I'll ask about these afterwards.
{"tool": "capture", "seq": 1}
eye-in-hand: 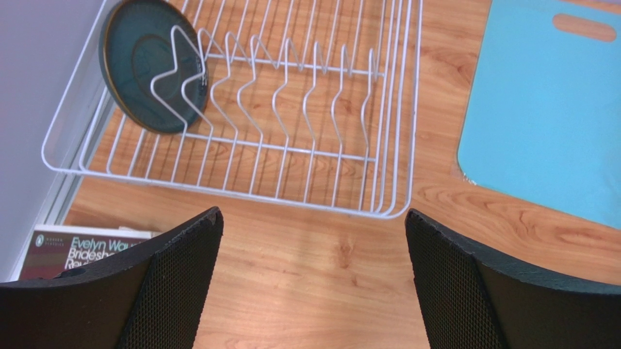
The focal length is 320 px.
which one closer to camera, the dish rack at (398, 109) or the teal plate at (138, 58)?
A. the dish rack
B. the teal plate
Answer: B
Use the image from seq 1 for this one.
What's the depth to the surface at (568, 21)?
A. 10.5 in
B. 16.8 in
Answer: B
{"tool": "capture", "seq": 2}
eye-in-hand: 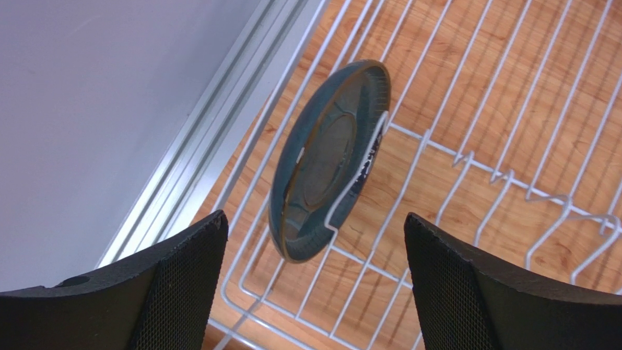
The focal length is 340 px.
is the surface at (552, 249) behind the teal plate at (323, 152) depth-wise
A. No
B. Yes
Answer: B
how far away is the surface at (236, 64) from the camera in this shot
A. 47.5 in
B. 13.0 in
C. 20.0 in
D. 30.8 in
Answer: B
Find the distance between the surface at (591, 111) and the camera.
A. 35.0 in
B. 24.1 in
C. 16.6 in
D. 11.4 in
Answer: D
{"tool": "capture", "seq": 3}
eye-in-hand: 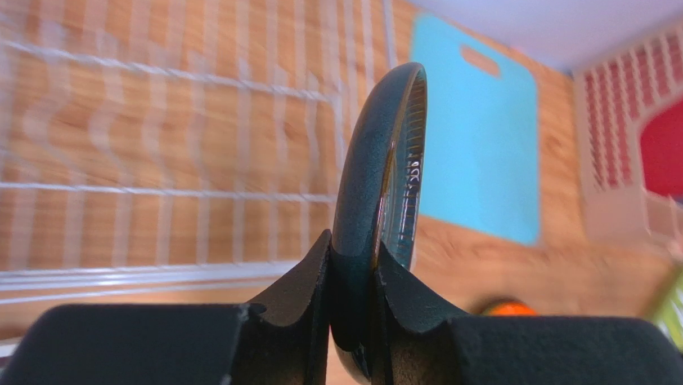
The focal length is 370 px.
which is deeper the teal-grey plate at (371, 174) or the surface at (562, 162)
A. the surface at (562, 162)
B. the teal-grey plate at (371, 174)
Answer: A
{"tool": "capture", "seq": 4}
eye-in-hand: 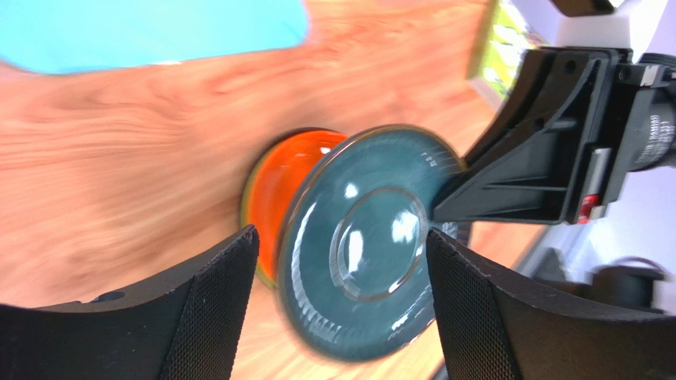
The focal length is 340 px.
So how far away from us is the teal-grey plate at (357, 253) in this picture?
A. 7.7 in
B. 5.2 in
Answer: A
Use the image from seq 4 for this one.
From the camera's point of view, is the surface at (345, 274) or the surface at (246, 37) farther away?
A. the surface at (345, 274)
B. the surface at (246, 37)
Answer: B
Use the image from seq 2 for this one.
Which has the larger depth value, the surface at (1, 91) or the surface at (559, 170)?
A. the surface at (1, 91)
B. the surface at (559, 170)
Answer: B
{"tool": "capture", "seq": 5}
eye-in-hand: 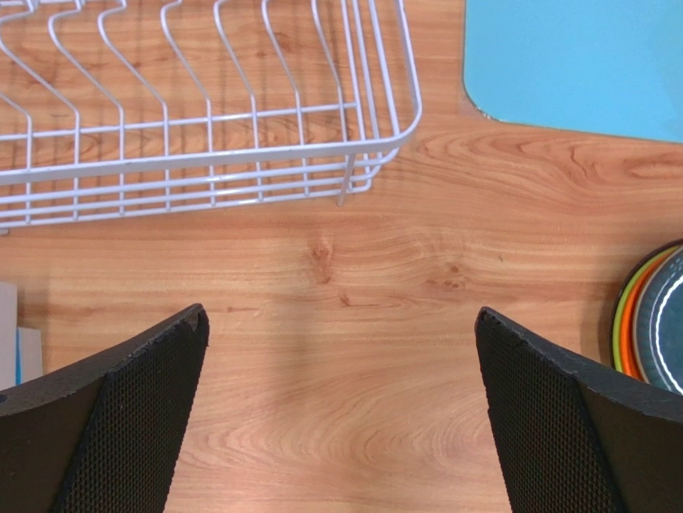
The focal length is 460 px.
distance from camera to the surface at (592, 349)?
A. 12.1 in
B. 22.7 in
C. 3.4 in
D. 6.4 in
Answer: A
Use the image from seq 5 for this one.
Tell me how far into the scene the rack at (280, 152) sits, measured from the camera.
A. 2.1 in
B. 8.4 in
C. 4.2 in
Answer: B
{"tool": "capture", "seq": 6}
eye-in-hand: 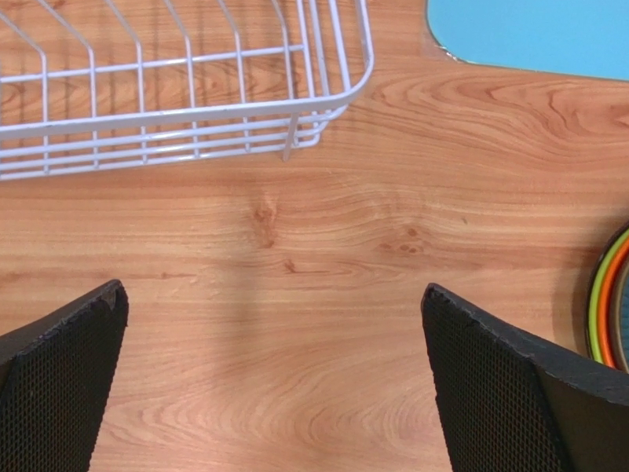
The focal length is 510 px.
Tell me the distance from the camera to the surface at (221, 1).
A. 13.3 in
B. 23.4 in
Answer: A
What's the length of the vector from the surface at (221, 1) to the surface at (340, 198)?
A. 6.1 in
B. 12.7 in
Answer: A
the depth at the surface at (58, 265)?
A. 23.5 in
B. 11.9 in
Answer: B
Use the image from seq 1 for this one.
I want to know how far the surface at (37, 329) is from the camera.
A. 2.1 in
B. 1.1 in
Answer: A
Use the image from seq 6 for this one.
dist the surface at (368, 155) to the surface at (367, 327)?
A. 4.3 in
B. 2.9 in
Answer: A
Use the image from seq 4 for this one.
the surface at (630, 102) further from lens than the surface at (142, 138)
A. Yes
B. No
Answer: B
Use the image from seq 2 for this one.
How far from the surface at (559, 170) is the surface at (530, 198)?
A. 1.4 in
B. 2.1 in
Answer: A
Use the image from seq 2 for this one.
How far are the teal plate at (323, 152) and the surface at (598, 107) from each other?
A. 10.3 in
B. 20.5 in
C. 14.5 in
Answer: A
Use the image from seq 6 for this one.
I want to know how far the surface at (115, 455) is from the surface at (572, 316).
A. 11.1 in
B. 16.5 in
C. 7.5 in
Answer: A
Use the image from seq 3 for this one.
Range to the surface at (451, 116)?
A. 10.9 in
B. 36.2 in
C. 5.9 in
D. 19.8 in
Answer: D
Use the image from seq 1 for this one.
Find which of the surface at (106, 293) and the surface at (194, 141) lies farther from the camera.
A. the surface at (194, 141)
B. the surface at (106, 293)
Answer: A
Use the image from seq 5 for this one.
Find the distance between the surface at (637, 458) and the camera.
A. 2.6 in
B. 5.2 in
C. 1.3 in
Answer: A
